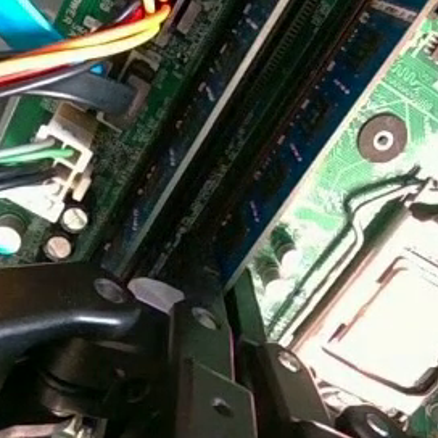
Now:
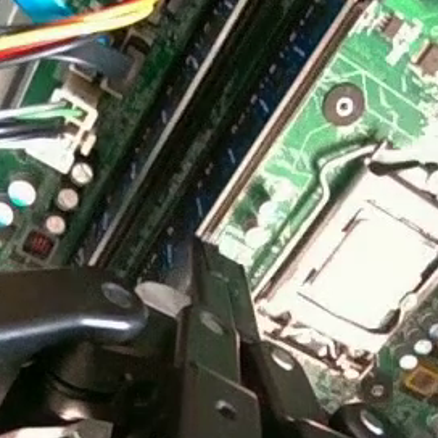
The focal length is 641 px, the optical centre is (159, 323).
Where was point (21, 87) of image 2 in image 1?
[4, 117]
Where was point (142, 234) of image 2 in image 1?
hidden
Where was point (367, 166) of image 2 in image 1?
[408, 209]
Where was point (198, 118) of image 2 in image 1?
[213, 155]
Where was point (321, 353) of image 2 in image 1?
hidden
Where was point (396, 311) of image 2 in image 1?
[436, 369]
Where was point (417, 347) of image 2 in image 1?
out of view
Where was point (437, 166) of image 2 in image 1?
out of view
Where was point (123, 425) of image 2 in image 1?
on the gripper
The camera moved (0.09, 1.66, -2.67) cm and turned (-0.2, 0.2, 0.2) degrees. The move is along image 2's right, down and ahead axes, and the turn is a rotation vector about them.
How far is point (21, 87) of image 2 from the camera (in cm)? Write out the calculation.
Match in image 1: (4, 117)
Lens distortion: small
Corrected for the turn = (4, 117) rotated by (0.2, -0.2, -0.2) degrees = (1, 115)
Parallax in y = 115 - 87 = 28 px
Pixels from centre = 115 - 323 = -208 px
Depth = (focal length * move down - pixels from centre * move ahead) / parallax = (641 * 1.66 - (-208) * (-2.67)) / 28 = (1064.06 - 555.36) / 28 = 508.7 / 28 = 18.2 cm
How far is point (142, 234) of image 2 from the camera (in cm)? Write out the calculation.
Match in image 1: hidden, so can't triangulate
Estimated depth ~ 18.5 cm
